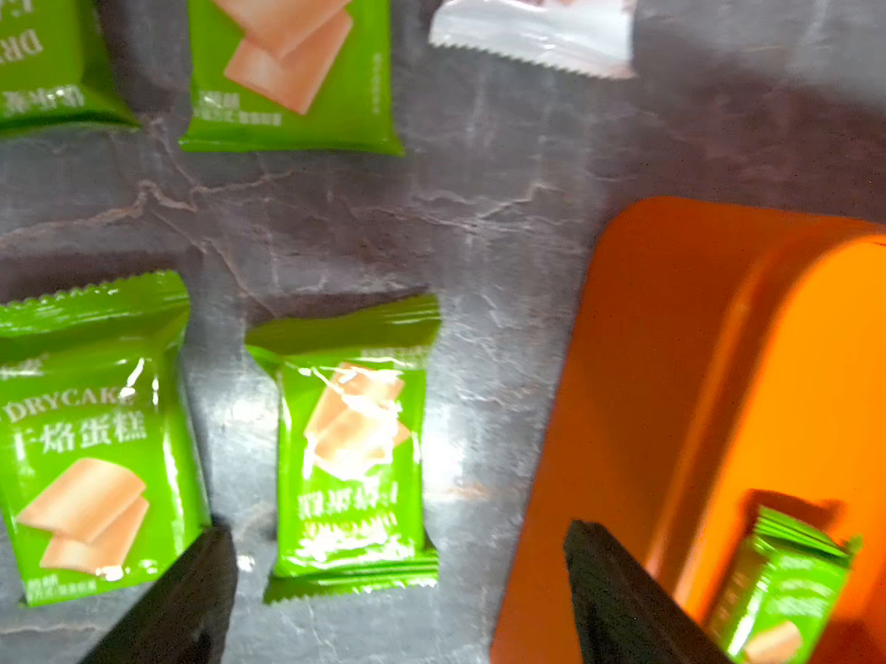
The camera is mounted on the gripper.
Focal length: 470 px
Relative to the green packet @ [67, 361], does the gripper go toward or away from it when sliding slightly right in the camera's view?
A. away from
B. toward
-> A.
Pulling the green packet @ [67, 361] to centre it in the picture: is the trailing edge its left or right side?
A. left
B. right
-> A.
